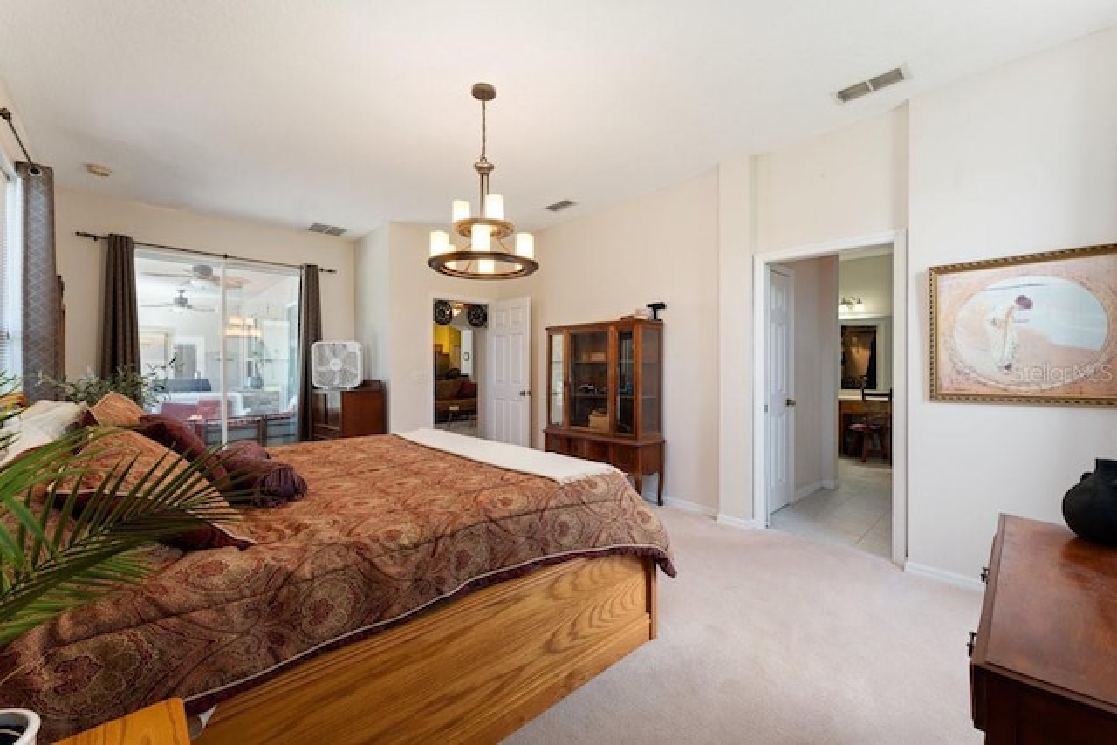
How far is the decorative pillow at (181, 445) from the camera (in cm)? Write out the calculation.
Opposite edges: (139, 418), (226, 476)
Real size ≈ 37.5 cm
Size in pixels = √((226 - 139)² + (476 - 418)²) = 105 px
Focal length ≈ 490 px
Depth = focal length × real size / size in pixels = 490 × 37.5 / 105 = 175.0 cm
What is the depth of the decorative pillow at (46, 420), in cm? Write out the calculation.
Opposite edges: (16, 418), (79, 421)
Real size ≈ 23.6 cm
Size in pixels = √((79 - 16)² + (421 - 418)²) = 63 px
Depth = focal length × real size / size in pixels = 490 × 23.6 / 63 = 183.6 cm
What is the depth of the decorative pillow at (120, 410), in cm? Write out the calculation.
Opposite edges: (87, 411), (145, 411)
Real size ≈ 22.9 cm
Size in pixels = 145 - 87 = 58 px
Depth = focal length × real size / size in pixels = 490 × 22.9 / 58 = 193.5 cm
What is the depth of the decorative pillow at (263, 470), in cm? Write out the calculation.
Opposite edges: (227, 478), (304, 479)
Real size ≈ 27.3 cm
Size in pixels = √((304 - 227)² + (479 - 478)²) = 77 px
Depth = focal length × real size / size in pixels = 490 × 27.3 / 77 = 173.7 cm
